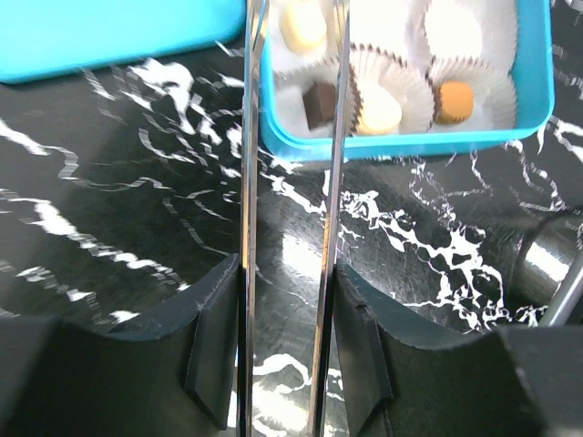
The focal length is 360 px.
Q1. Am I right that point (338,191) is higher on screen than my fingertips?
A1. Yes.

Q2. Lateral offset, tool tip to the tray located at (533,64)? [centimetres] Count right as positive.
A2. 16.3

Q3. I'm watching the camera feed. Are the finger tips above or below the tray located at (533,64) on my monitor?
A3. Below.

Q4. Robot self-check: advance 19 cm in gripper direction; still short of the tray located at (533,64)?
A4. No.

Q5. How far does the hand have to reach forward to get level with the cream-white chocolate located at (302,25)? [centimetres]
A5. 17.8

